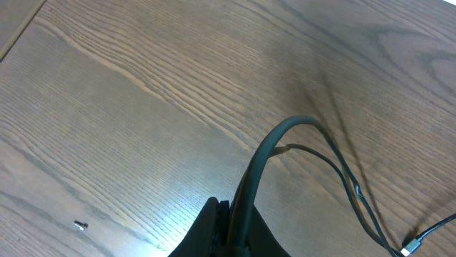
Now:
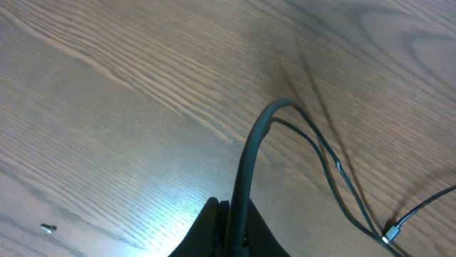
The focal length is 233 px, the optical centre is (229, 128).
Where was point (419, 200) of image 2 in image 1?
[440, 218]
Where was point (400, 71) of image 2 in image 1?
[419, 89]
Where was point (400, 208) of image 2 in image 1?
[420, 225]
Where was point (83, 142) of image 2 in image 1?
[116, 147]
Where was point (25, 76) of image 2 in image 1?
[70, 86]
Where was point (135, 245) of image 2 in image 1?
[158, 247]
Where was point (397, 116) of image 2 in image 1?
[417, 133]
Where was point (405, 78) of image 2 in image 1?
[425, 96]
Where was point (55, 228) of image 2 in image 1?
[86, 225]
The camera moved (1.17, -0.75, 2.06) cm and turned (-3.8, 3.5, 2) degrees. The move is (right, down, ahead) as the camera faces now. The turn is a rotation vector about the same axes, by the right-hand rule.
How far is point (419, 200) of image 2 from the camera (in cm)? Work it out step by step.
Match in image 1: (440, 218)
Lens distortion: small
Without the rotation = (440, 218) rotated by (3.8, -3.5, -2) degrees = (414, 190)
Shift in y = 190 - 200 = -10 px
Pixels from centre = 190 - 128 = 62 px
Depth = (focal length * move down - pixels from centre * move ahead) / shift = (233 * (-0.75) - 62 * 2.06) / (-10) = (-174.75 - 127.72) / (-10) = -302.47 / (-10) = 30.2 cm
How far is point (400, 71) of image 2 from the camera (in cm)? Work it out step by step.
Match in image 1: (419, 89)
Lens distortion: small
Without the rotation = (419, 89) rotated by (3.8, -3.5, -2) degrees = (397, 69)
Shift in x = 397 - 400 = -3 px, too small to triangulate
Estimated depth ~ 32.7 cm
